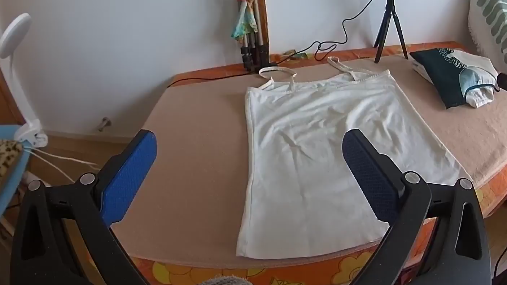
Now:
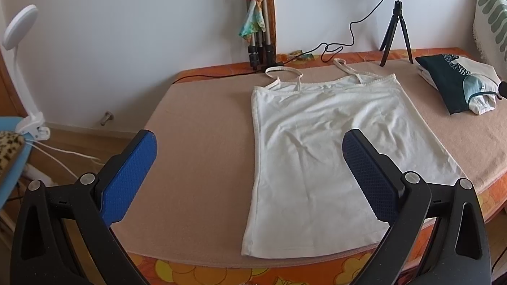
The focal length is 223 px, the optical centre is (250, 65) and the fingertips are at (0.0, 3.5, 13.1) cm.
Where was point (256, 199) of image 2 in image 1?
[250, 199]
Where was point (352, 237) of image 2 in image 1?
[349, 234]
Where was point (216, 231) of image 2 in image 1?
[211, 232]
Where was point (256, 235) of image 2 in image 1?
[251, 236]
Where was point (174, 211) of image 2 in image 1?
[170, 212]
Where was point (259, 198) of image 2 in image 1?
[253, 198]
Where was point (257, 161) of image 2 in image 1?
[251, 161]
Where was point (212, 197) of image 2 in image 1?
[207, 198]
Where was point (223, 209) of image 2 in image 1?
[218, 210]
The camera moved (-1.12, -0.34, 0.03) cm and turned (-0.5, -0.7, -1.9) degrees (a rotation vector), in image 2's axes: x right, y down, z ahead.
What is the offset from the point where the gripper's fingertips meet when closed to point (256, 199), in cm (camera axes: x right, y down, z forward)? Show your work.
In image 1: (250, 199)
Lens distortion: too large to triangulate
Estimated depth ≈ 28.0 cm
Right of the camera ≈ 0.8 cm
Down from the camera ≈ 19.3 cm
Offset = (right, down, depth) − fingertips = (0.8, 19.3, 28.0) − (0.0, 3.5, 13.1) = (0.8, 15.8, 14.9) cm
Would closing now pinch that exact spot? no
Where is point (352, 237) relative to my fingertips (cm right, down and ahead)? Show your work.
In image 1: (349, 234)
Lens distortion: too large to triangulate
Estimated depth ≈ 20.1 cm
Right of the camera ≈ 13.3 cm
Down from the camera ≈ 22.3 cm
Offset = (right, down, depth) − fingertips = (13.3, 22.3, 20.1) − (0.0, 3.5, 13.1) = (13.3, 18.8, 7.0) cm
Would closing now pinch that exact spot? no
